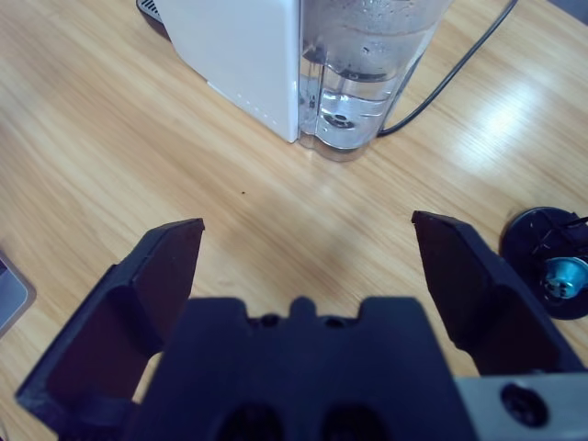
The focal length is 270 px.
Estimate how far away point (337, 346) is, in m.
0.049
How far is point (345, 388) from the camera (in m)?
0.043
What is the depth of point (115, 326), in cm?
7.0
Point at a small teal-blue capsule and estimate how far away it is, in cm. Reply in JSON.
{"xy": [562, 275], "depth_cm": 22.6}
